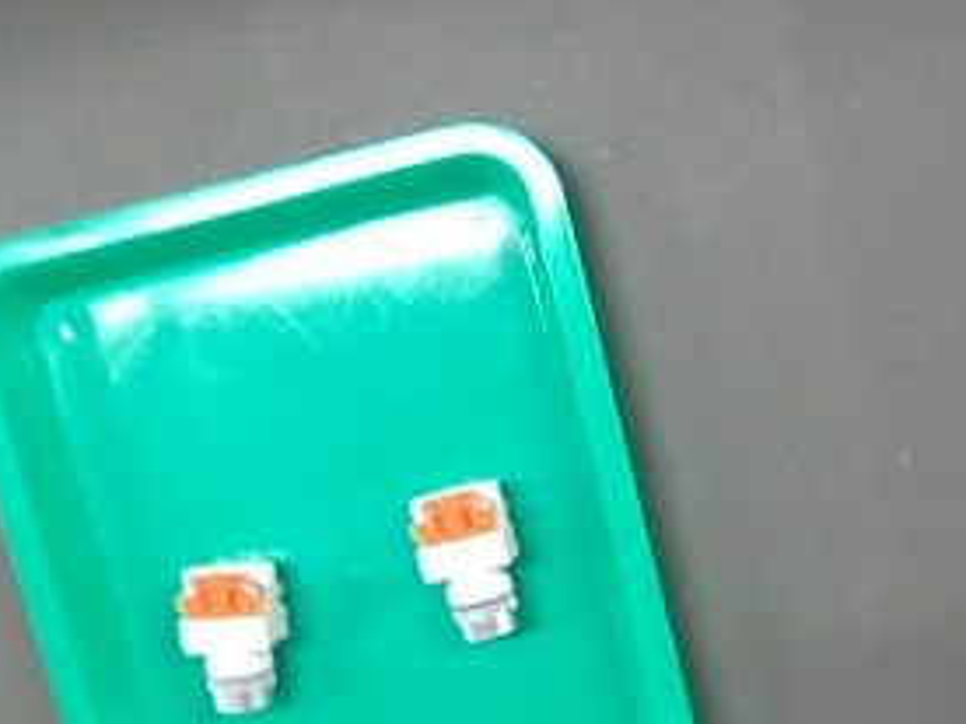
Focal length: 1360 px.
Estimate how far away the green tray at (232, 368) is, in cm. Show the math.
Real size ≈ 26.2 cm
Opposite edges: (41, 637), (636, 491)
Apparent size = √((636 − 41)² + (637 − 491)²) = 613 px
Distance = focal length × real size ÷ apparent size = 1360 × 26.2 ÷ 613 = 58.1 cm
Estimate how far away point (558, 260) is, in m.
0.538
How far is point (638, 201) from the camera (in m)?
0.563
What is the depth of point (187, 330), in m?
0.578
